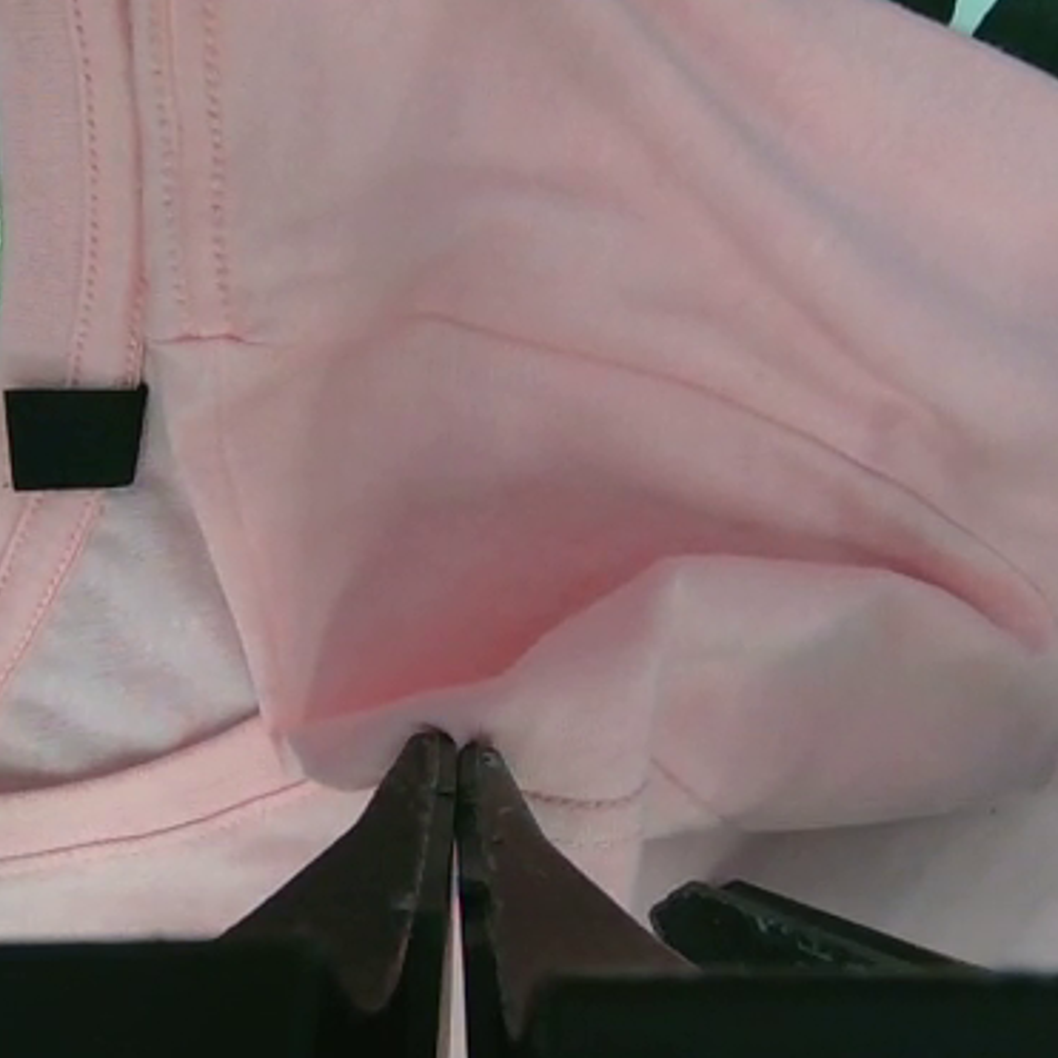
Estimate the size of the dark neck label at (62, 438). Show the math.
True size ≈ 2.0 cm
Edge pixels: (10, 440), (141, 437)
Apparent size = sqrt((141 - 10)^2 + (440 - 437)^2) = 131 px
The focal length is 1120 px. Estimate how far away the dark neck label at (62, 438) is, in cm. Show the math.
Distance from the camera = focal length * true size / apparent size = 1120 * 2.0 / 131 = 17.1 cm
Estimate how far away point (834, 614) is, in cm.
20.1
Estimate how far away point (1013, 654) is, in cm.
21.8
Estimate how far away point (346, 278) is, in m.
0.173
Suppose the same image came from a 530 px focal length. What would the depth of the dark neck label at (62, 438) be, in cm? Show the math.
Distance from the camera = focal length * true size / apparent size = 530 * 2.0 / 131 = 8.1 cm
